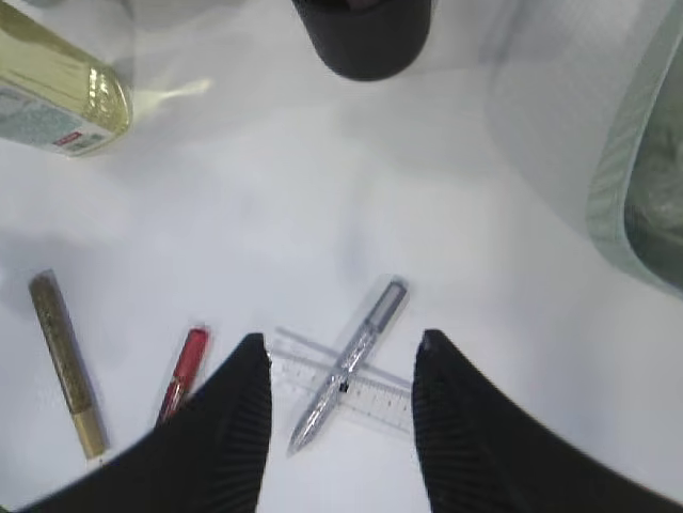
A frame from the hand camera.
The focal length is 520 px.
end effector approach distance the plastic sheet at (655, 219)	18 centimetres
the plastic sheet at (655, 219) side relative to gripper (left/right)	right
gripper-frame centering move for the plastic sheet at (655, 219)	19 centimetres to the right, 5 centimetres down
